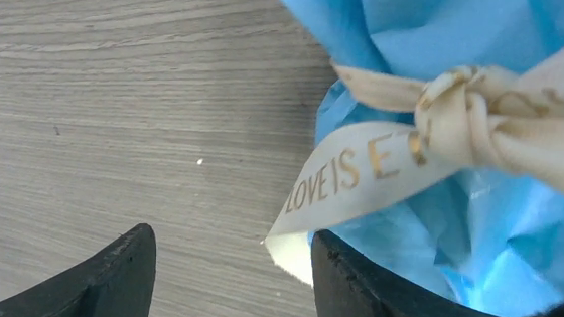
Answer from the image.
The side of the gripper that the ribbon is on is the right.
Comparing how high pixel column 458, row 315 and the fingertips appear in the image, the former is lower.
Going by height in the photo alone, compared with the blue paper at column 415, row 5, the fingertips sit lower.
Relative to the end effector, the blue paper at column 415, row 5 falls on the right.
